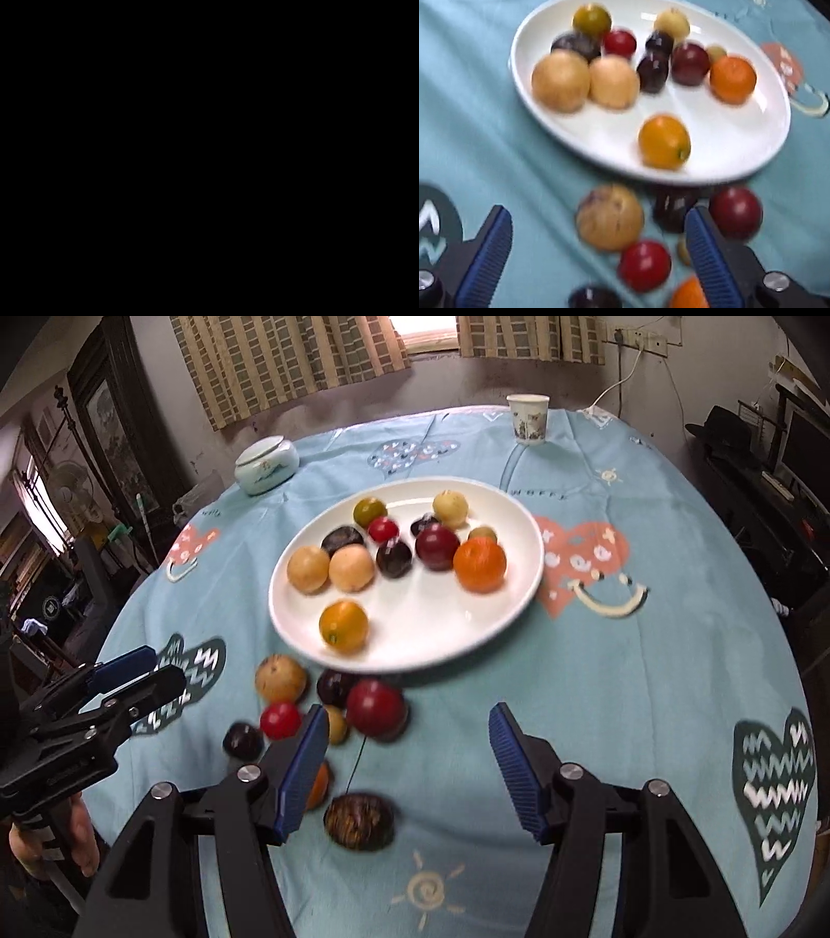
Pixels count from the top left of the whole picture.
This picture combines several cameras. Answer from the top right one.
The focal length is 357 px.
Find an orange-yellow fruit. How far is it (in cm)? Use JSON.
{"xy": [664, 142], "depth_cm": 23.7}
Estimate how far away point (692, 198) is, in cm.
22.9
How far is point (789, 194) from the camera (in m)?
0.27
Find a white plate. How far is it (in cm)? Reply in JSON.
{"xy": [736, 152], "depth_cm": 28.2}
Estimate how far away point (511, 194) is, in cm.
23.4
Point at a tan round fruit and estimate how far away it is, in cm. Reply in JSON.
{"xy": [561, 81], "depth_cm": 26.5}
